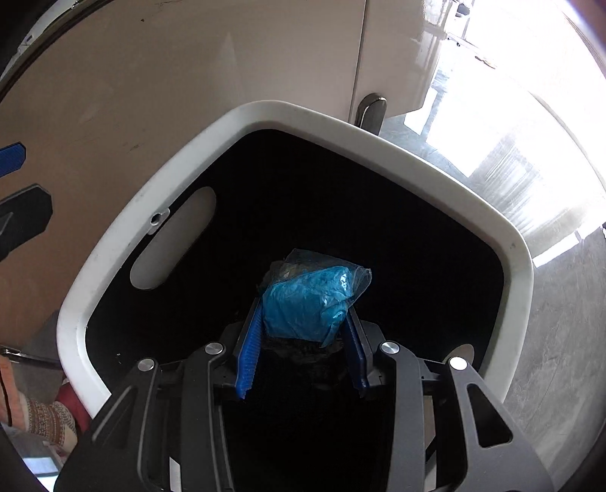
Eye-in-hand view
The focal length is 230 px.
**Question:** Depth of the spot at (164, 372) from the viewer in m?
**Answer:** 0.067 m, roughly.

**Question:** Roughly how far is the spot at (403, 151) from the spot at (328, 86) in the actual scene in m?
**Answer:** Around 0.159 m, point to point.

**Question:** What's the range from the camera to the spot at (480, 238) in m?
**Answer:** Looks like 0.096 m.

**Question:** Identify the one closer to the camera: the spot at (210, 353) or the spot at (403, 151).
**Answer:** Closer: the spot at (210, 353)

